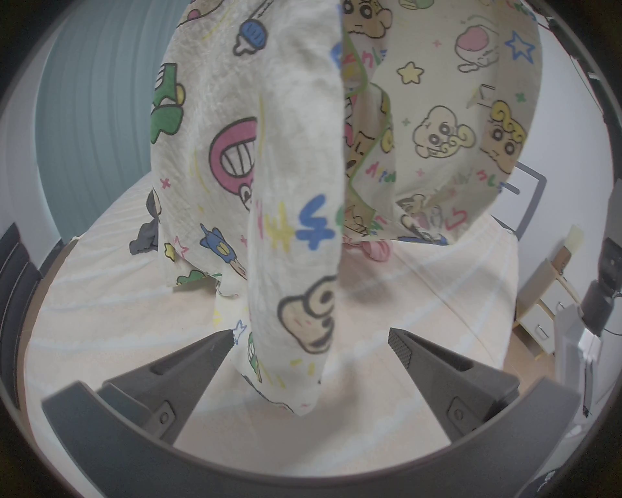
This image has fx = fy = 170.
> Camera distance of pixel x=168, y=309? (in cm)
16cm
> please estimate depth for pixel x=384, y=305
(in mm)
215mm
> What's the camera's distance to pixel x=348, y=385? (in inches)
5in
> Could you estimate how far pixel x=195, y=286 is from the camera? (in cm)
20cm
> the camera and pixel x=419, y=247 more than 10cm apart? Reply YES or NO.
YES
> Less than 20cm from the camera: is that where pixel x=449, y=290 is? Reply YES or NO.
NO
